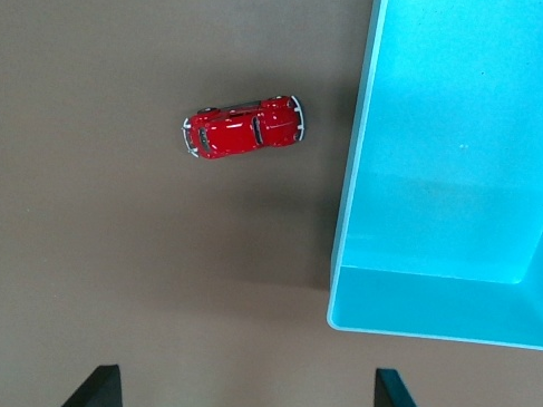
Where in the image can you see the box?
[358, 165]

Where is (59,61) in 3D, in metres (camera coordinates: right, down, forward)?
(-0.203, -0.136, 0.422)

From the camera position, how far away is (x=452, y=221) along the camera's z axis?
0.463m

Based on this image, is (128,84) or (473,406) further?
(473,406)

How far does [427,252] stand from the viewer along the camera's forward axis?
0.479 m

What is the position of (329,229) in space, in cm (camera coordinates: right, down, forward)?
(6.4, 2.9, 47.5)

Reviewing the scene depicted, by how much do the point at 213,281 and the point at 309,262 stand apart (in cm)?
11.6

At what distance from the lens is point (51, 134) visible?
1.480 feet

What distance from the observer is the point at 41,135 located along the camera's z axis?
0.452 metres

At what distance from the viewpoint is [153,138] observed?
44.7 cm

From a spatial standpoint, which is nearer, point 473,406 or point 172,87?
point 172,87

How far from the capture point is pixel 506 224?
1.508 ft

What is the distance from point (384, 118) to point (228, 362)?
36.2 centimetres

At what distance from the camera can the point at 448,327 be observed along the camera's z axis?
0.408 m

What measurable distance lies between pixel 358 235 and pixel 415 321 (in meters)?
0.111

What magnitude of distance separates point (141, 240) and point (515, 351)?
48.0 centimetres

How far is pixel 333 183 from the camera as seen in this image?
0.454 m

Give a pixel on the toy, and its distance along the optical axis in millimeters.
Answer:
[243, 129], 404 millimeters

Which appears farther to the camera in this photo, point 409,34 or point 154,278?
point 154,278
